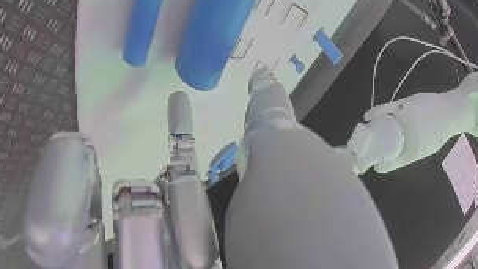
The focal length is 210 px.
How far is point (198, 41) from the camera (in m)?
0.114
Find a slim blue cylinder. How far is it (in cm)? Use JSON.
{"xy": [224, 3], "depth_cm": 9.9}
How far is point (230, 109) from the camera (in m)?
0.266
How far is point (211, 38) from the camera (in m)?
0.111
